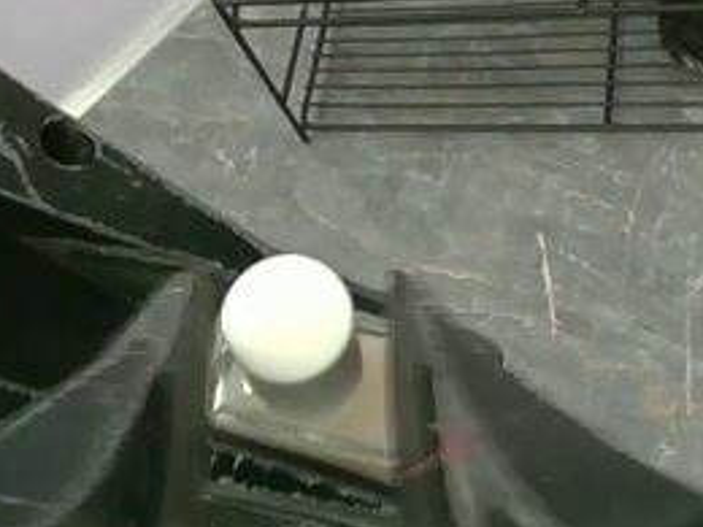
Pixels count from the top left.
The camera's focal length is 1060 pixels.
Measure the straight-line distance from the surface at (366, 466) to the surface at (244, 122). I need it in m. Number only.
0.644
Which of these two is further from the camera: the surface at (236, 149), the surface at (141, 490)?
surface at (236, 149)
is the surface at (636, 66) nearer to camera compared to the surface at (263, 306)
No.
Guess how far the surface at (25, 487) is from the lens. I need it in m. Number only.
0.079
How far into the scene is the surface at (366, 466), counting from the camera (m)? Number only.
0.164
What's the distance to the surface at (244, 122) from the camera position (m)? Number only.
0.788
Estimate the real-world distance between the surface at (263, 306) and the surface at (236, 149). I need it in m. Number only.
0.659
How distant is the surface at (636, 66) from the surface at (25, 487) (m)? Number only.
0.680
